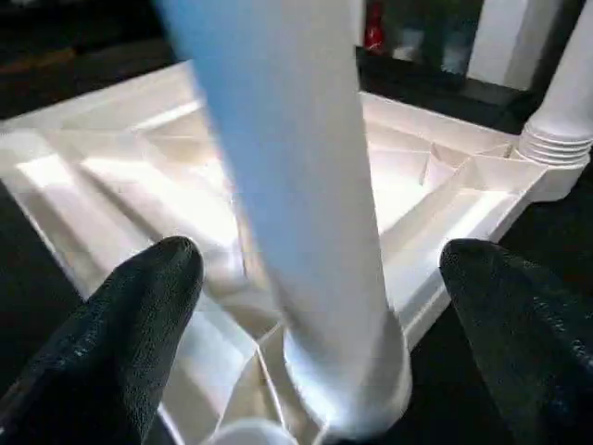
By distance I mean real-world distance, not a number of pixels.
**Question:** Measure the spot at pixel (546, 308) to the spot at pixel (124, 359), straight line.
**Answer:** Approx. 73 millimeters

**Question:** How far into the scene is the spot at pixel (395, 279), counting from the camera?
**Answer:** Approx. 263 millimeters

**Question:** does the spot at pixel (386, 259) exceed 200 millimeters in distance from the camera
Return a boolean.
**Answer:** True

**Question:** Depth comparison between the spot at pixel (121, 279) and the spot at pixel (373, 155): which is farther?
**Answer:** The spot at pixel (373, 155)

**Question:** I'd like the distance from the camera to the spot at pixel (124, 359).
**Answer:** Approx. 61 millimeters

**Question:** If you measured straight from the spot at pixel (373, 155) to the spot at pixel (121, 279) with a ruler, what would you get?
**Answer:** Approx. 322 millimeters

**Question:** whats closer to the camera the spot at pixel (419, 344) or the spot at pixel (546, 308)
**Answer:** The spot at pixel (546, 308)

